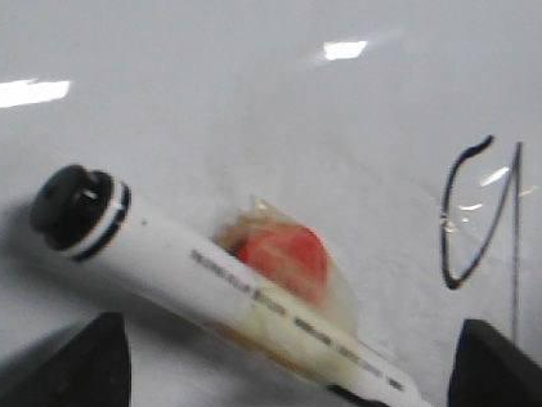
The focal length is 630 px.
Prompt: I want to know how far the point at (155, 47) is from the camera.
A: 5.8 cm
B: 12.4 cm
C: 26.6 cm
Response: B

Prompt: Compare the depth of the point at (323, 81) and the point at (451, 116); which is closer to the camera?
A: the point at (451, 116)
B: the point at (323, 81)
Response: B

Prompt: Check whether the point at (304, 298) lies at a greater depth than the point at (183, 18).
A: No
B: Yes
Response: B

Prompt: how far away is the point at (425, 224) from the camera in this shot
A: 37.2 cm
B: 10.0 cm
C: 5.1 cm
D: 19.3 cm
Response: D

